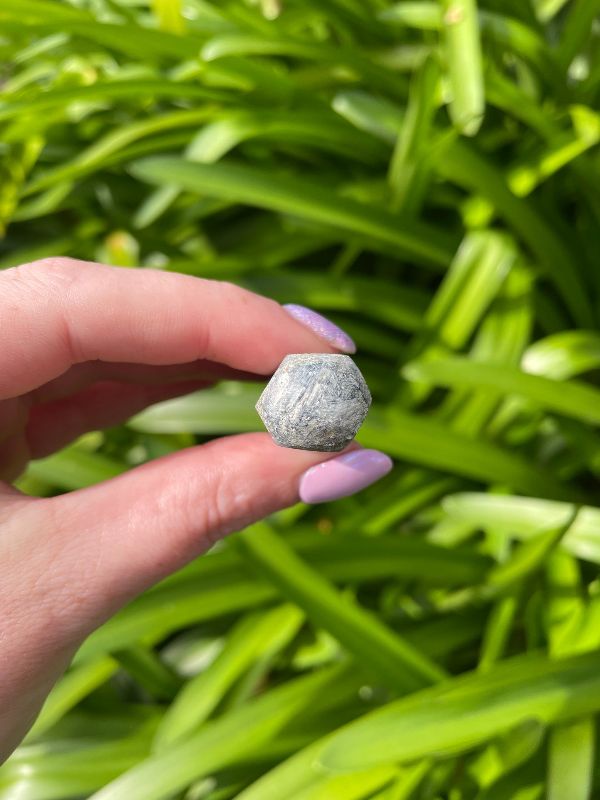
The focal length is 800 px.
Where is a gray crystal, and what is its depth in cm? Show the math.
Position in the image: (314, 402)
Opposite edges: (261, 419), (366, 385)
Span in pixels = √((366 - 261)² + (419 - 385)²) = 110 px
Physical span ≈ 2.0 cm
Distance = focal length × physical span / span in pixels = 800 × 2.0 / 110 = 14.5 cm
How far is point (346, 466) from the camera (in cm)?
16.8
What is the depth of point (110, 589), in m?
0.152
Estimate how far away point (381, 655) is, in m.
0.198
